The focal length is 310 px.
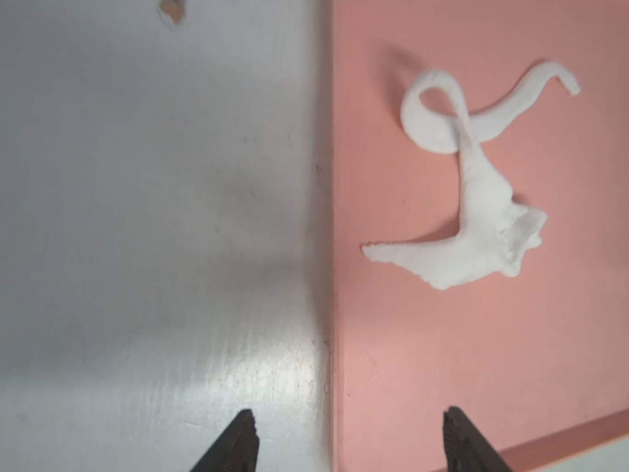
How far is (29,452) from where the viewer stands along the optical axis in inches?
4.67

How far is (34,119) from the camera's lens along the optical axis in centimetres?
10.9

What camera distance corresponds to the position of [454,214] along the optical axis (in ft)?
0.512

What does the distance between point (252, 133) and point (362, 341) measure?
4.05 inches

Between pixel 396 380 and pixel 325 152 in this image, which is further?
pixel 396 380

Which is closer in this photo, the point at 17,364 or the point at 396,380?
the point at 17,364

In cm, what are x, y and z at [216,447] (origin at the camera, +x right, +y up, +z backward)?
(-2.3, -4.7, -7.4)

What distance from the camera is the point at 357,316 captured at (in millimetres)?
148

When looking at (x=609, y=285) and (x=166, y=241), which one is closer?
(x=166, y=241)

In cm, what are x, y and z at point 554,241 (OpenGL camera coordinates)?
(14.3, -0.3, -17.8)

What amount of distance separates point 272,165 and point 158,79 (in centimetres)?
5.1

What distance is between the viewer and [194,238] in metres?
0.127

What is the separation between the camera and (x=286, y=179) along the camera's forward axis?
0.133 metres

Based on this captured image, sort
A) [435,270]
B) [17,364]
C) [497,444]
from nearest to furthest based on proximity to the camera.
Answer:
[17,364] → [435,270] → [497,444]

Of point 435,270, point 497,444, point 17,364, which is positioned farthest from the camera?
point 497,444

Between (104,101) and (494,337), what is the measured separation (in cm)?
21.2

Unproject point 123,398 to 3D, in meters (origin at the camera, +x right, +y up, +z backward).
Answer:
(-0.076, -0.061, -0.126)

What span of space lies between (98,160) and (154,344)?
69 mm

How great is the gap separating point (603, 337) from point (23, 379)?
0.308 m

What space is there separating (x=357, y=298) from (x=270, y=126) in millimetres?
83

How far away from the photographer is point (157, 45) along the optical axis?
0.116m

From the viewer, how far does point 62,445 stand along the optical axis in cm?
12.1

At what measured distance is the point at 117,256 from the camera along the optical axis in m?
0.119
